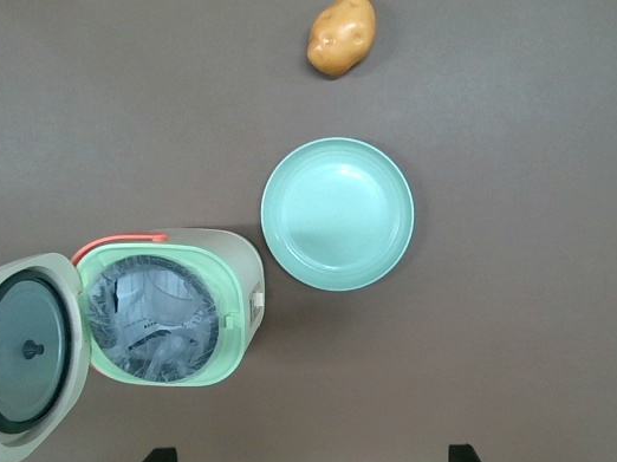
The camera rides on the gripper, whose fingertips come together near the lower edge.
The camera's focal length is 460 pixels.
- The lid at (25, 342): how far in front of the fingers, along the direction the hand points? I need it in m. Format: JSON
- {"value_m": 0.252}
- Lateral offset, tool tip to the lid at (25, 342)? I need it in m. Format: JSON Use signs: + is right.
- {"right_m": -0.284}
